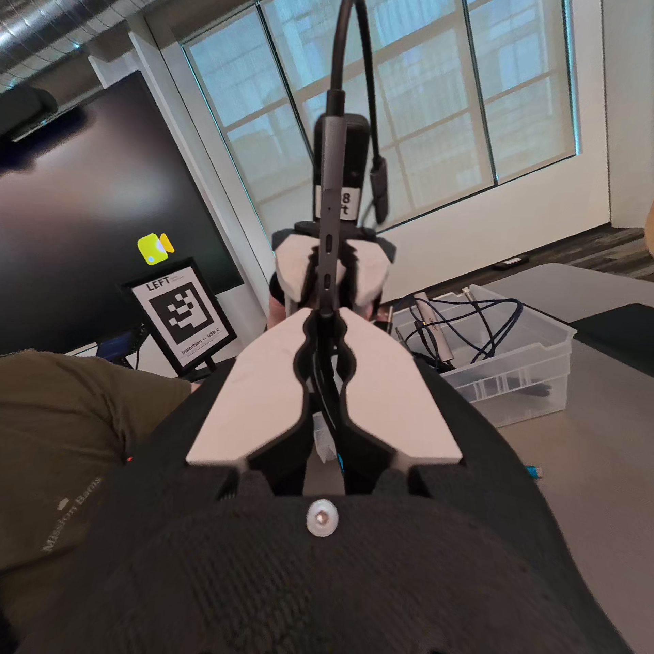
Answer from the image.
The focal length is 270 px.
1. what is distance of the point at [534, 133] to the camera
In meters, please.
Approx. 2.48 m.
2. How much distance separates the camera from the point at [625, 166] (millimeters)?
Approx. 2355 mm.
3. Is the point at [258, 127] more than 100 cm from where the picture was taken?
Yes.
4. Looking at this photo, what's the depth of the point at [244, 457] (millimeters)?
Approx. 64 mm.
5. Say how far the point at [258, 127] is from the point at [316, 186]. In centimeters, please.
Approx. 292 cm.
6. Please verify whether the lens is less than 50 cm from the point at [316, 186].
Yes.
